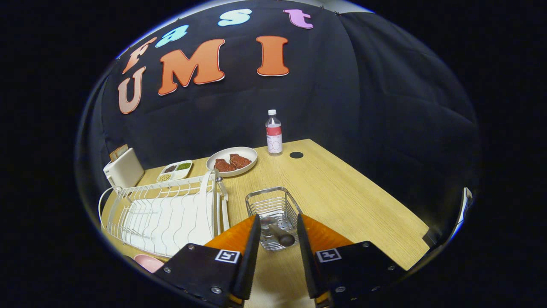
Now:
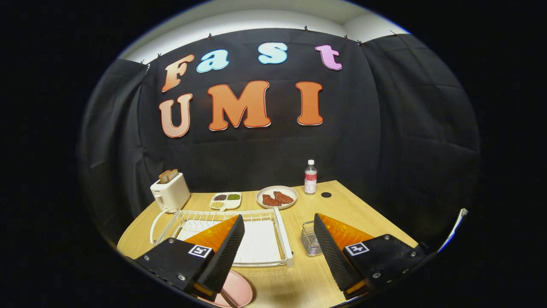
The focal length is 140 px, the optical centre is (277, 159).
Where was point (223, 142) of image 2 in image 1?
[172, 105]
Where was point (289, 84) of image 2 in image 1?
[248, 39]
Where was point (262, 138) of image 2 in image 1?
[215, 94]
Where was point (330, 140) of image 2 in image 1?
[298, 93]
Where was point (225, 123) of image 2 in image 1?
[174, 85]
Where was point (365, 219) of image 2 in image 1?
[350, 186]
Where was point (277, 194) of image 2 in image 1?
[233, 157]
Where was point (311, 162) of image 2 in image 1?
[272, 112]
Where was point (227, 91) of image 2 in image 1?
[179, 54]
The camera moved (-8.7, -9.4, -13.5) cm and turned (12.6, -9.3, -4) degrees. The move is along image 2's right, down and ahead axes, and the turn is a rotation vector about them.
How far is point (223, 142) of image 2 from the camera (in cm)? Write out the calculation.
Same point in image 1: (172, 105)
Lens distortion: too large to triangulate
Estimated depth ≈ 74.8 cm
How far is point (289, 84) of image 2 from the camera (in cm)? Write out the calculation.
Same point in image 1: (248, 39)
Lens distortion: too large to triangulate
Estimated depth ≈ 68.6 cm
